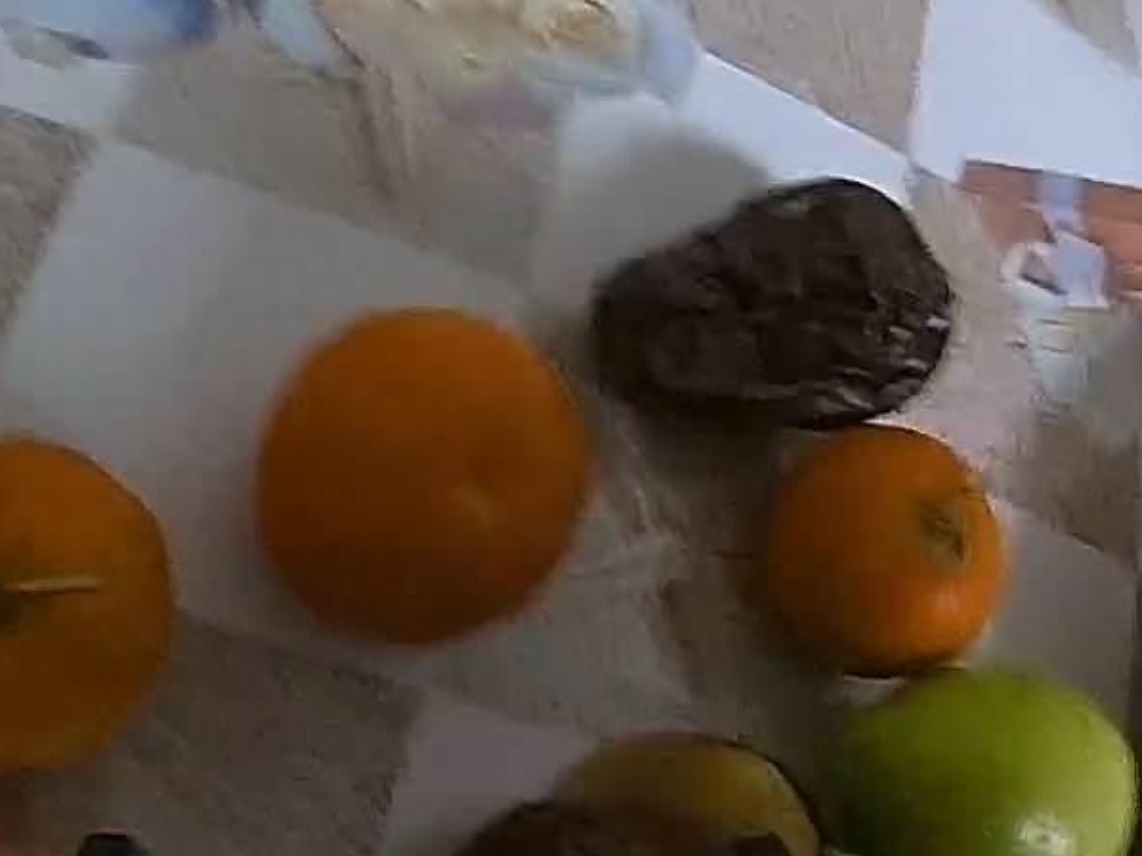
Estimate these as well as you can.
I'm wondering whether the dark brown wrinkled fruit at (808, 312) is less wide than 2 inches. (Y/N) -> Y
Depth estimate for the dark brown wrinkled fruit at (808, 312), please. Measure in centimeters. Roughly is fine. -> 16 centimeters
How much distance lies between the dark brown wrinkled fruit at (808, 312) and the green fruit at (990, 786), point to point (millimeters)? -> 69 millimeters
